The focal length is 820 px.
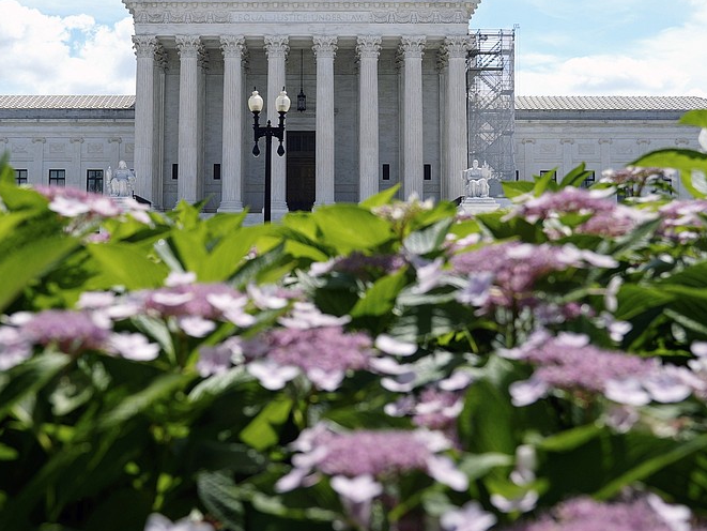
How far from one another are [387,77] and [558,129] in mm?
11373

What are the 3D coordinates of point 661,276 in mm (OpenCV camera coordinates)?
(775, 25, 2144)

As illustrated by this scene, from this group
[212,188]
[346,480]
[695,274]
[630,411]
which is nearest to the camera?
[346,480]

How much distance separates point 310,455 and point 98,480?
36 cm

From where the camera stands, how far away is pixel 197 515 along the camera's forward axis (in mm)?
1431

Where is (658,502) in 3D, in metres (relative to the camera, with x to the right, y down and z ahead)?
(0.43, 0.34, 1.23)

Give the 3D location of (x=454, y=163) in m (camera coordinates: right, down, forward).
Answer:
(5.12, -5.27, 42.50)

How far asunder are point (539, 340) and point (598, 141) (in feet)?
167

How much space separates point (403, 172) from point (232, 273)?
1659 inches

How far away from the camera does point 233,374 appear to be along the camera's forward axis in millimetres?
1616

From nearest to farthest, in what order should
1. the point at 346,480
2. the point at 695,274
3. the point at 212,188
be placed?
the point at 346,480 → the point at 695,274 → the point at 212,188

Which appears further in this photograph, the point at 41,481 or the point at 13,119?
the point at 13,119

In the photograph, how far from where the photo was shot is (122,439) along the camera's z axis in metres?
1.38

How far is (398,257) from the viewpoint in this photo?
2.16m

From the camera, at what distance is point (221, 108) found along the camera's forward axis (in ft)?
148

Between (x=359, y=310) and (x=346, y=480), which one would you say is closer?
(x=346, y=480)

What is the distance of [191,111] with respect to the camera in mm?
41291

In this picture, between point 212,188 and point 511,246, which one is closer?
point 511,246

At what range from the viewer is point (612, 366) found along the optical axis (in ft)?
4.66

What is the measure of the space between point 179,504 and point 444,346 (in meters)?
0.95

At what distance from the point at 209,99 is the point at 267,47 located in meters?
5.39

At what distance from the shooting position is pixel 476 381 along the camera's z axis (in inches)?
57.1

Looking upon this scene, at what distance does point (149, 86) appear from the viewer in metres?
41.7
